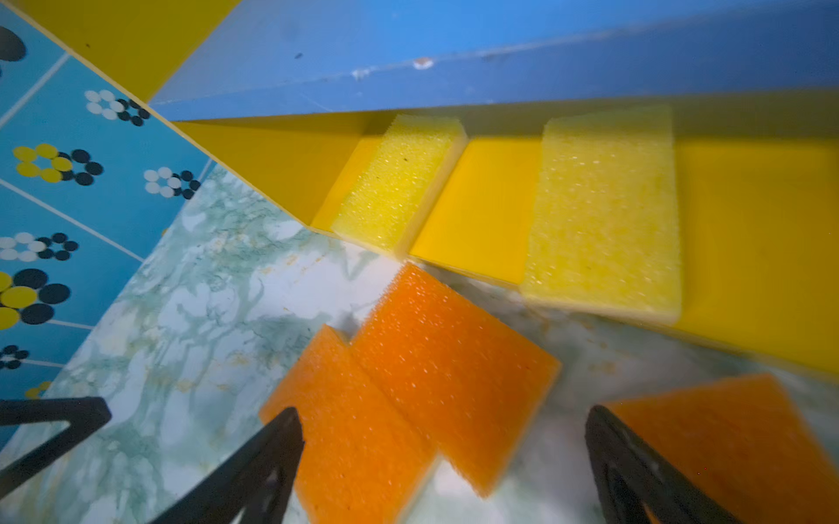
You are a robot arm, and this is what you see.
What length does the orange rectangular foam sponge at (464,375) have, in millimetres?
110
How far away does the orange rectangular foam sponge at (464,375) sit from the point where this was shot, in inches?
6.1
